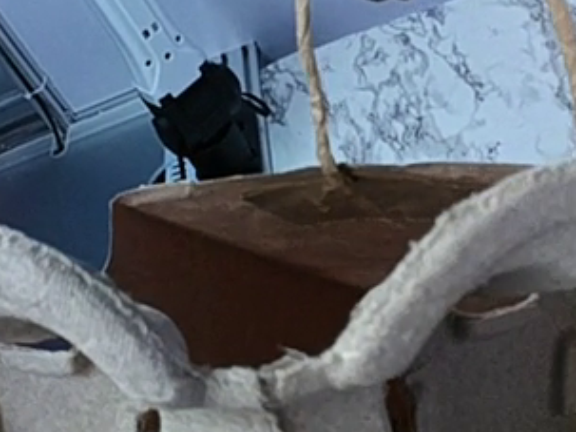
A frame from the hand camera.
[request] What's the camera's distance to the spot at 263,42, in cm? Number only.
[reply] 85.3
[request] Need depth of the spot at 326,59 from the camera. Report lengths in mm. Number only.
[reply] 775
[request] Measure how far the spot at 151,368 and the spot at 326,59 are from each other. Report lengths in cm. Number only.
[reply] 73.9
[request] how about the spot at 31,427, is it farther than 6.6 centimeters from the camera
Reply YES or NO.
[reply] YES
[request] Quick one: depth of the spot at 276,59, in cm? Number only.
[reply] 86.5
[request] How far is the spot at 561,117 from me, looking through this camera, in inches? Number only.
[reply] 23.3
